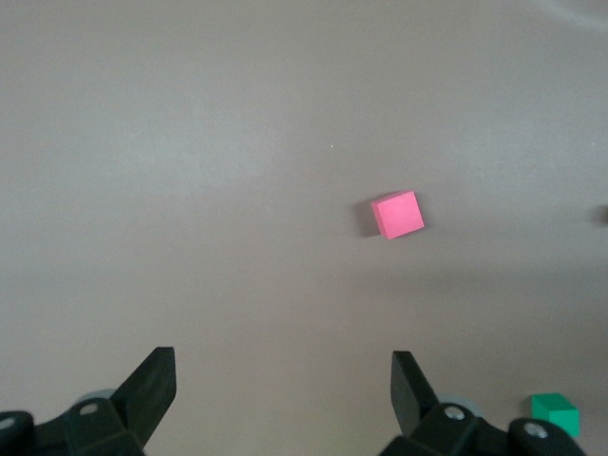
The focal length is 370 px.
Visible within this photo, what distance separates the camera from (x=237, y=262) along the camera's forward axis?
64.6 cm

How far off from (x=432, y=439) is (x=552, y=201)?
0.664m

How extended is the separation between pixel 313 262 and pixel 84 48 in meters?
0.523

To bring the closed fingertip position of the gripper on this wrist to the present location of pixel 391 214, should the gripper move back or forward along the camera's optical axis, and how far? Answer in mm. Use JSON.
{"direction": "forward", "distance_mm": 408}

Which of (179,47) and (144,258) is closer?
(179,47)

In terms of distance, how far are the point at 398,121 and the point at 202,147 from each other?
0.331 metres

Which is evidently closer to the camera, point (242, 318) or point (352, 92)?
point (352, 92)

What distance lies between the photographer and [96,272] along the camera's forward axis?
0.653 metres

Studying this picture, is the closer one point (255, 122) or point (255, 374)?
point (255, 122)

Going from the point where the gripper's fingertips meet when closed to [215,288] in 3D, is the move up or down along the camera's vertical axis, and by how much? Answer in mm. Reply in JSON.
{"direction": "down", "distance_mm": 37}

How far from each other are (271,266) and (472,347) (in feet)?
1.275

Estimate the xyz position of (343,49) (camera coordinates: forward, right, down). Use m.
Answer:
(0.598, 0.059, -0.297)

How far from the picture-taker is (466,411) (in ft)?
0.352

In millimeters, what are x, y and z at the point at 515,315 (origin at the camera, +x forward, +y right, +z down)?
(648, 369, 149)

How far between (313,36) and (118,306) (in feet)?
1.888

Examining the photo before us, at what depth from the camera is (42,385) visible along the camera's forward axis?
0.682 meters

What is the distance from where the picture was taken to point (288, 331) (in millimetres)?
660

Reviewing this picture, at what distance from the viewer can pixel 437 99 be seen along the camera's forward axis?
0.605 metres

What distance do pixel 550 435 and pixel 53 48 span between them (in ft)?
2.586

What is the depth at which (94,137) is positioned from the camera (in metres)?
0.623

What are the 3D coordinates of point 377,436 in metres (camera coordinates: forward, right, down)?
(0.682, 0.132, 0.381)

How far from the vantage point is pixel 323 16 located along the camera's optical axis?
591 millimetres

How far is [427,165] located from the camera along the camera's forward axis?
0.619 metres

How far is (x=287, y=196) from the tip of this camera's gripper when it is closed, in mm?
482

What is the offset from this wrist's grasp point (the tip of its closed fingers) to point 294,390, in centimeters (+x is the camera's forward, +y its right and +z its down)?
(50.9, -1.3, 22.9)
